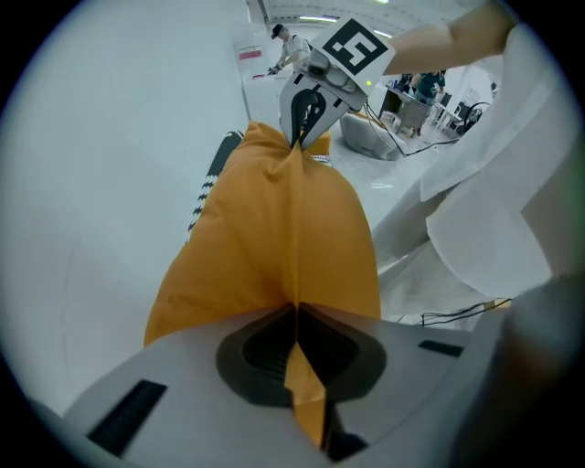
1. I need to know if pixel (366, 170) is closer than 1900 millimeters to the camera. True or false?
True.
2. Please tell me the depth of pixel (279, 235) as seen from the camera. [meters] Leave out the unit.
0.137
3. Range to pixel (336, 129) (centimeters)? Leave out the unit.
174.0
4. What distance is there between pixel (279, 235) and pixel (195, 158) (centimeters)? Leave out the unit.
53.7
